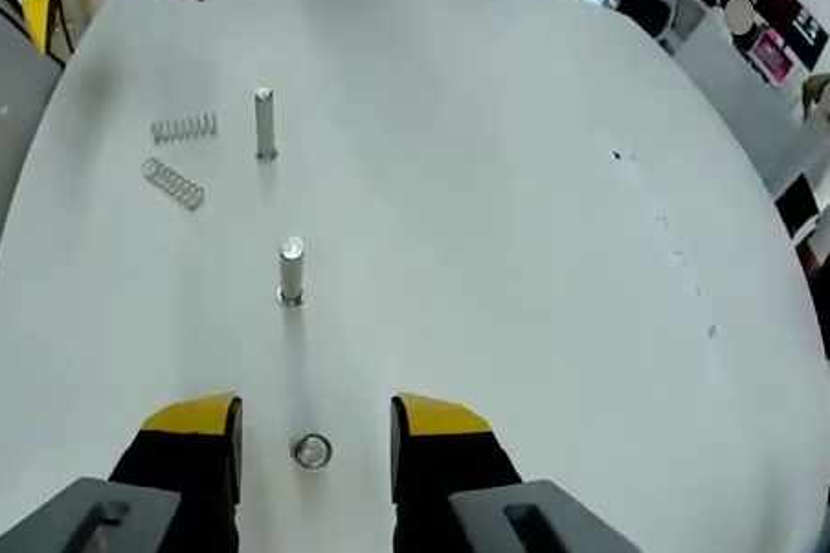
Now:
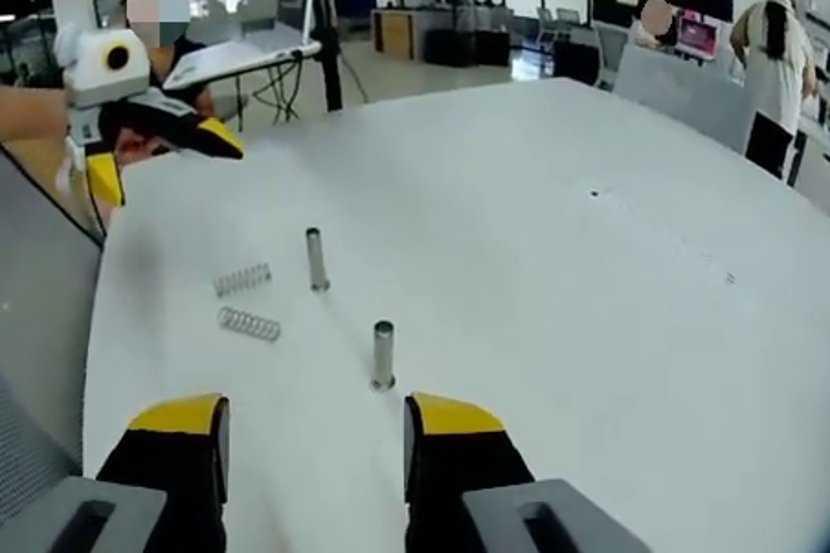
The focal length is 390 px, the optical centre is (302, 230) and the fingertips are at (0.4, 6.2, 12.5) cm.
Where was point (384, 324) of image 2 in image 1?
[295, 243]
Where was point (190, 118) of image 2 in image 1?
out of view
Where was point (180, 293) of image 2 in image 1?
[124, 126]
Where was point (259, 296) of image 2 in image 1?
[197, 152]
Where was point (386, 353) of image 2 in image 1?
[296, 269]
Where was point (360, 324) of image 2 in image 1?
[295, 213]
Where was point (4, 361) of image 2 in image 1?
out of view
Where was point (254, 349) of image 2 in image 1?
[172, 214]
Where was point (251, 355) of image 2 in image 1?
[169, 219]
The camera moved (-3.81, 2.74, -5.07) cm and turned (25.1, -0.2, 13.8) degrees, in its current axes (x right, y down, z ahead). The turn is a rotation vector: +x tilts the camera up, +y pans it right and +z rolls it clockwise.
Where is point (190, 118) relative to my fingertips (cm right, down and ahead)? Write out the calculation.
Same point in image 1: out of view, so can't triangulate
Estimated depth ≈ 31.6 cm
Right of the camera ≈ -9.6 cm
Down from the camera ≈ -9.7 cm
Offset = (right, down, depth) - fingertips = (-9.6, -9.7, 31.6) - (0.4, 6.2, 12.5) = (-10.0, -15.9, 19.1) cm
Would closing now pinch that exact spot? no
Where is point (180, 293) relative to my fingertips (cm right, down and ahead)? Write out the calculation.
Same point in image 1: (124, 126)
Lens distortion: too large to triangulate
Estimated depth ≈ 35.0 cm
Right of the camera ≈ -11.4 cm
Down from the camera ≈ 5.8 cm
Offset = (right, down, depth) - fingertips = (-11.4, 5.8, 35.0) - (0.4, 6.2, 12.5) = (-11.8, -0.4, 22.5) cm
Would closing now pinch that exact spot? no
